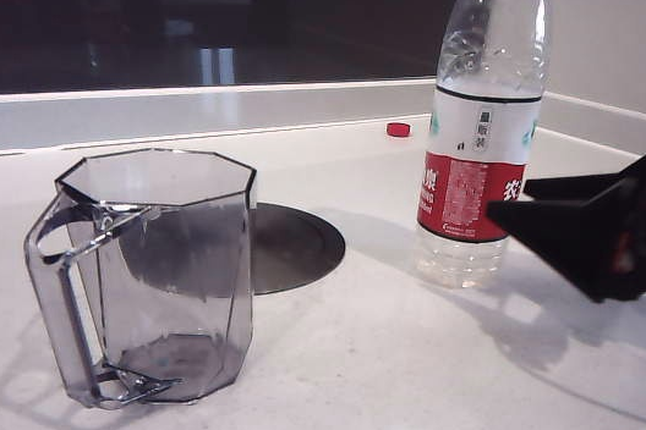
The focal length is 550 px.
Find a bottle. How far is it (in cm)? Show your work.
Location: (493, 65)
Edge pixels: (430, 131), (529, 145)
Span in the image = sqrt((529 - 430)**2 + (145 - 131)**2) = 100 px
Physical span ~ 6.3 cm
Distance = focal length * physical span / span in the image = 550 * 6.3 / 100 = 34.6 cm
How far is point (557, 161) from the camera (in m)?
0.71
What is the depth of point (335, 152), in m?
0.68
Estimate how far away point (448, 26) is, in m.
0.34
